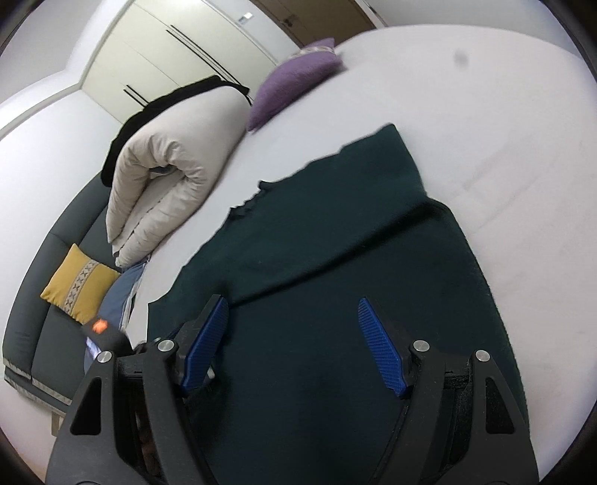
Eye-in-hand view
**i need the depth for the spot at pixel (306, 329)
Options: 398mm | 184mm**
184mm

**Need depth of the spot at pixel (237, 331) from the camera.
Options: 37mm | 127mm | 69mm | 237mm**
237mm

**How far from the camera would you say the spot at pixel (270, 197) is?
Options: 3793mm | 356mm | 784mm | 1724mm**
356mm

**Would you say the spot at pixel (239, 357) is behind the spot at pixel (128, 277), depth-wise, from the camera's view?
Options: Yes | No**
No

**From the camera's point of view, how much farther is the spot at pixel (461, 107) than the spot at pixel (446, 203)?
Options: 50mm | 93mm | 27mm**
27mm

